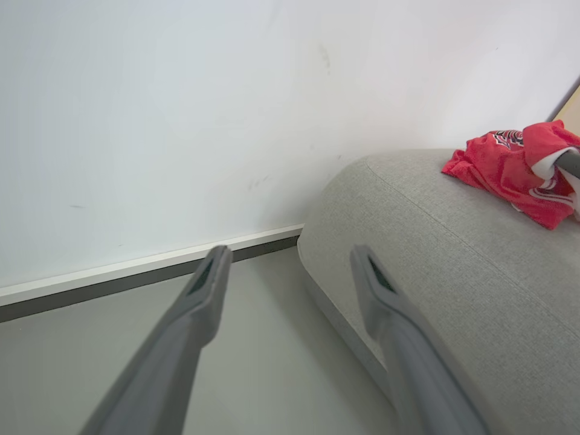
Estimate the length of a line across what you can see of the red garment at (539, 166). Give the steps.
Real size ≈ 11.7 cm
Opposite edges: (517, 209), (563, 123)
Size in the image = sqrt((563 - 517)^2 + (209 - 123)^2) = 98 px
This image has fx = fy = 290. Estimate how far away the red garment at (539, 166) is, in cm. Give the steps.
Depth = focal length * real size / size in the image = 290 * 11.7 / 98 = 34.6 cm
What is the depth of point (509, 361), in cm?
30.9
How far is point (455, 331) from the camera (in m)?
0.348
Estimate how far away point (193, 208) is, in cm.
50.8
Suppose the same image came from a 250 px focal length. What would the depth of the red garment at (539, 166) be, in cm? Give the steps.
Depth = focal length * real size / size in the image = 250 * 11.7 / 98 = 29.8 cm
